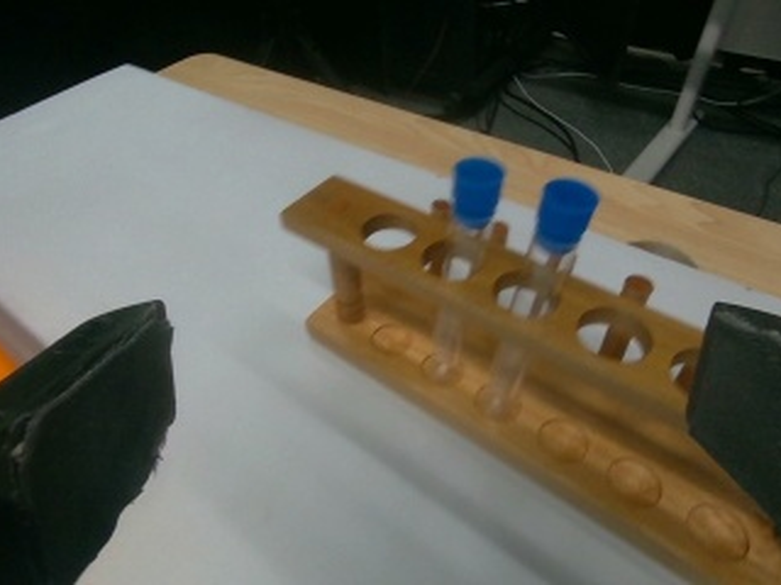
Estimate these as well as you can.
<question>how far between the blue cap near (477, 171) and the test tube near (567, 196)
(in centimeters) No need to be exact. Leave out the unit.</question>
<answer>3</answer>
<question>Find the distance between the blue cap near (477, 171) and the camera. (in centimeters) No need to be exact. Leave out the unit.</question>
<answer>16</answer>
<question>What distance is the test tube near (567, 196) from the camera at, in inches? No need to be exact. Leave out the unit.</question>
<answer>6</answer>
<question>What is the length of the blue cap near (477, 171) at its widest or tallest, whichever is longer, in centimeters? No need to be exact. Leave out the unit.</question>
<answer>2</answer>
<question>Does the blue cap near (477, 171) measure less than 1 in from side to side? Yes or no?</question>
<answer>Yes.</answer>
